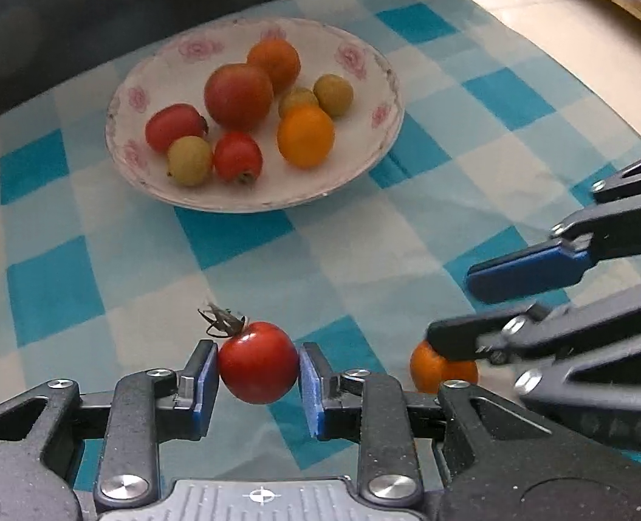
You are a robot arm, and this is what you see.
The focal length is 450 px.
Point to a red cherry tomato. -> (257, 369)
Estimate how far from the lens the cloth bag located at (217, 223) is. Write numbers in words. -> Not in frame
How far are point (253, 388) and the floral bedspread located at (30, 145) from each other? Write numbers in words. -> Can't see any floral bedspread
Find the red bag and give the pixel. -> Red bag not found
